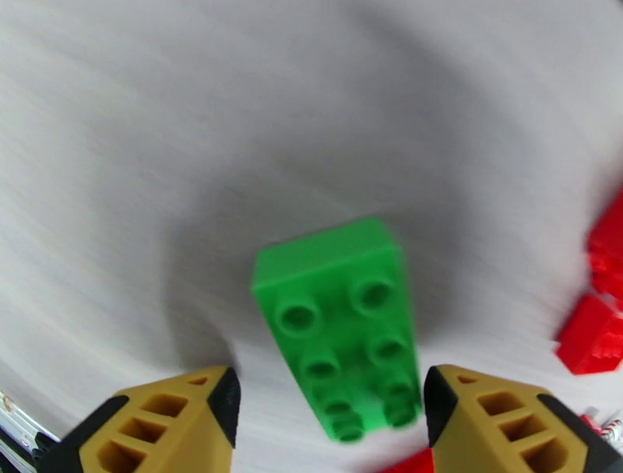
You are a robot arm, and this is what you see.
Seen from the camera, is the motion left or right when the hand shifts sideways from where the red lego located at x=580, y=347 is to where the green lego located at x=329, y=288 is?

left

If the frame were rotated by two half-turns, where would the green lego located at x=329, y=288 sit relative to the red lego located at x=580, y=347, right or left?

left

Considering only the red lego located at x=580, y=347 and the green lego located at x=329, y=288, is the green lego located at x=329, y=288 in the background or the foreground?

the foreground

